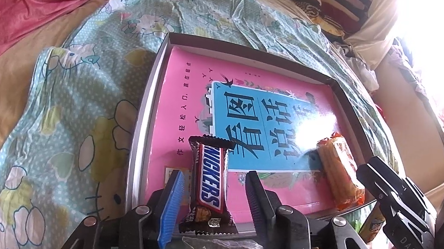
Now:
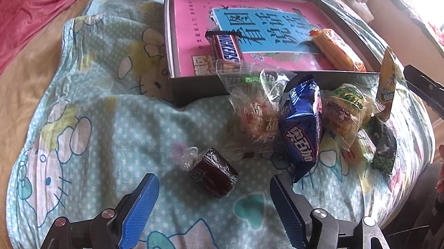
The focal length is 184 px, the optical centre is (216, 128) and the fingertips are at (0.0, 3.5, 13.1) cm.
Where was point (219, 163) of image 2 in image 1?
out of view
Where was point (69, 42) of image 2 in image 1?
[40, 82]
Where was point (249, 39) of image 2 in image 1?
[244, 146]
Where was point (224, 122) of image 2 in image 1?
out of view
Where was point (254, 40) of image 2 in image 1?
[250, 149]
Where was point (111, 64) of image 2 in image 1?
[76, 133]
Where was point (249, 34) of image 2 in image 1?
[246, 137]
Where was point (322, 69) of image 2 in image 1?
[318, 199]
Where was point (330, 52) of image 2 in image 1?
[333, 173]
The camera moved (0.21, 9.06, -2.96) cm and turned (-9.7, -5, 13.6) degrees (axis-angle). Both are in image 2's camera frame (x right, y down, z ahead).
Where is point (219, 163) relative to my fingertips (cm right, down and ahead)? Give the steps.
Same point in image 1: out of view, so can't triangulate
Estimated depth: about 11.9 cm
Right of the camera = (x - centre x) * depth / focal length = (219 - 216) * 11.9 / 184 = 0.2 cm
Down from the camera = (y - centre y) * depth / focal length = (163 - 128) * 11.9 / 184 = 2.3 cm
Offset = (right, down, depth) - fingertips = (0.2, 2.3, 11.9) - (0.0, 3.5, 13.1) = (0.2, -1.2, -1.2) cm
Between the fingers? maybe
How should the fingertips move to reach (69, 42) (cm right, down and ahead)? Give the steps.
Same point in image 1: (40, 82)
Lens distortion: too large to triangulate
Estimated depth: about 16.8 cm
Right of the camera: about -20.0 cm
Down from the camera: about -11.8 cm
Offset = (right, down, depth) - fingertips = (-20.0, -11.8, 16.8) - (0.0, 3.5, 13.1) = (-20.0, -15.3, 3.7) cm
Between the fingers? no
